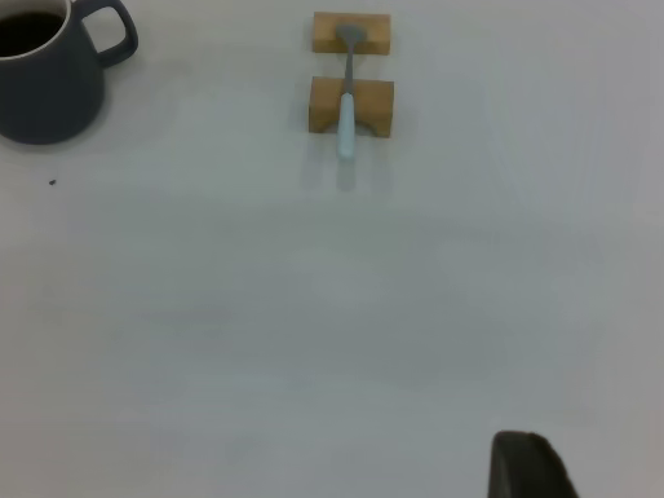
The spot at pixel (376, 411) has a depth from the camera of 0.476 m.
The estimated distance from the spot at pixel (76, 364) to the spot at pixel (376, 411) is 0.188 m.
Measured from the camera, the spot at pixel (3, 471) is 0.448 m away.
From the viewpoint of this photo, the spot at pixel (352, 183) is 0.565 m away.
